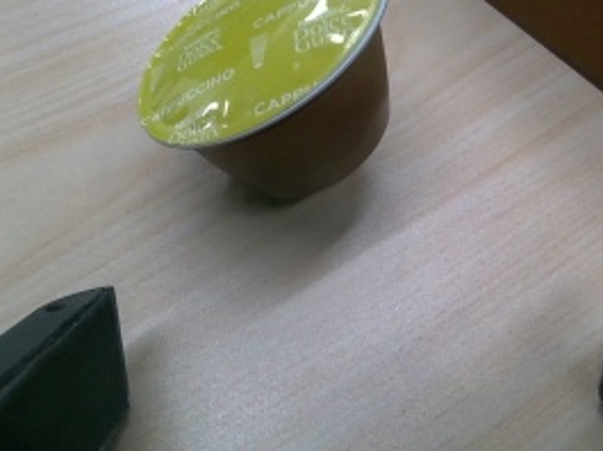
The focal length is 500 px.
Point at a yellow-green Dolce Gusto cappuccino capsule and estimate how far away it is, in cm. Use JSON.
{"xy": [267, 83], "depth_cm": 8.5}
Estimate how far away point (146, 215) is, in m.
0.120
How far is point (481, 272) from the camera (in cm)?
11.3
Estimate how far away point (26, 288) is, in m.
0.111
